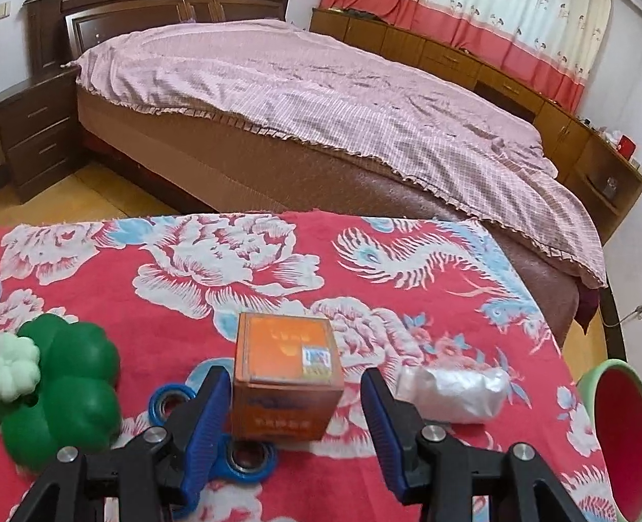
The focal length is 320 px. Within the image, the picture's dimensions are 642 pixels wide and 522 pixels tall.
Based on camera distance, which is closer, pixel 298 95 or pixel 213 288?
pixel 213 288

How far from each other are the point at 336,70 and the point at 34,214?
1381 mm

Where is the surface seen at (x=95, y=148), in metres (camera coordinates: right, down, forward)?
(-0.968, -0.526, 1.063)

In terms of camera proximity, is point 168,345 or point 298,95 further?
point 298,95

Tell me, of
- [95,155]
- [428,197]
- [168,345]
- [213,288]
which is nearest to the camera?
[168,345]

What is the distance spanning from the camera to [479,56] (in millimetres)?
2202

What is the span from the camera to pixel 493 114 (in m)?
1.30

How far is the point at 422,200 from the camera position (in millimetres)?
595

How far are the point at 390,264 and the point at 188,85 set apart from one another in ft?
2.73

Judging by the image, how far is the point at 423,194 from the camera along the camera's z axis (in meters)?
0.60

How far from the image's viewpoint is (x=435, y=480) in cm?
5.8

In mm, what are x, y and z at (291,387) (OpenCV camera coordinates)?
(-11, 48, 112)

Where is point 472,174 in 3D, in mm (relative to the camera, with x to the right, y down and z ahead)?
(320, -187, 596)

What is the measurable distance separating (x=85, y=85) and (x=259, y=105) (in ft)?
2.81

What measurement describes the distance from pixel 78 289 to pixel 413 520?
0.861 feet

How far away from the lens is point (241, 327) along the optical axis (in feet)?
0.43

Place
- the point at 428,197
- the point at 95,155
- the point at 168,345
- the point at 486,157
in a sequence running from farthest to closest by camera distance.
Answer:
the point at 95,155 → the point at 486,157 → the point at 428,197 → the point at 168,345

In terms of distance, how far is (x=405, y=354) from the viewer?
0.657 ft

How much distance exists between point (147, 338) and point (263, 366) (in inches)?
3.86

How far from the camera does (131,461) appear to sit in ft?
0.18

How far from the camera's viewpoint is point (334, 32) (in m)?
2.50

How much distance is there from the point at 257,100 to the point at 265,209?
28.3cm

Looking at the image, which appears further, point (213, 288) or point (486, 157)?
point (486, 157)
